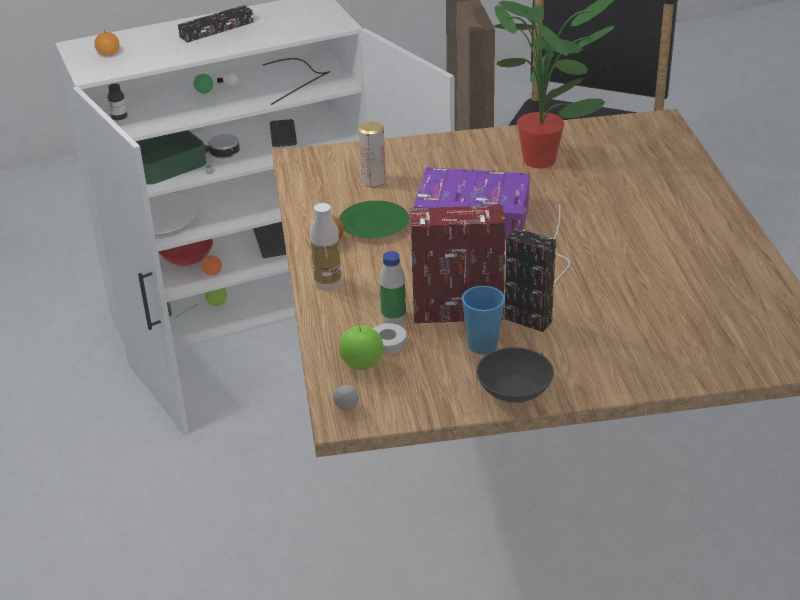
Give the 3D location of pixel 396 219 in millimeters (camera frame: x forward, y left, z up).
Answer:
(2605, 7, 164)

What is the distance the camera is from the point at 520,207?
2522 mm

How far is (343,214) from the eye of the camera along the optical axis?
2615 millimetres

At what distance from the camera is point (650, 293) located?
93.81 inches

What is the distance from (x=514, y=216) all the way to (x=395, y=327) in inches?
15.14

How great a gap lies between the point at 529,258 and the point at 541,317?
4.76 inches

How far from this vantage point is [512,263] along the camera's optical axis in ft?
7.38

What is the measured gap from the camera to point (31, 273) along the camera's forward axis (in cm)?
408.0

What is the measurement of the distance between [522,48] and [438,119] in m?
2.08

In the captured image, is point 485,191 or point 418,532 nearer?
point 485,191

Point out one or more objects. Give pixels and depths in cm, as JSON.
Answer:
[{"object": "cup", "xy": [483, 318], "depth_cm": 219.3}, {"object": "bowl", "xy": [515, 374], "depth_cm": 219.6}]

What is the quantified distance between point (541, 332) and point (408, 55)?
1207 mm

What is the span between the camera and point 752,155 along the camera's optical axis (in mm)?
4541

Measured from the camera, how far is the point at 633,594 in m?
2.94

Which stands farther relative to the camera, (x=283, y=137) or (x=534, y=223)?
(x=283, y=137)

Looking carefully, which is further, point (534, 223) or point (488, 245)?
point (534, 223)

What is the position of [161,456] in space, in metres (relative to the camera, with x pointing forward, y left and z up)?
(3.367, 0.627, -0.412)

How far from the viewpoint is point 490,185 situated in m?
2.59
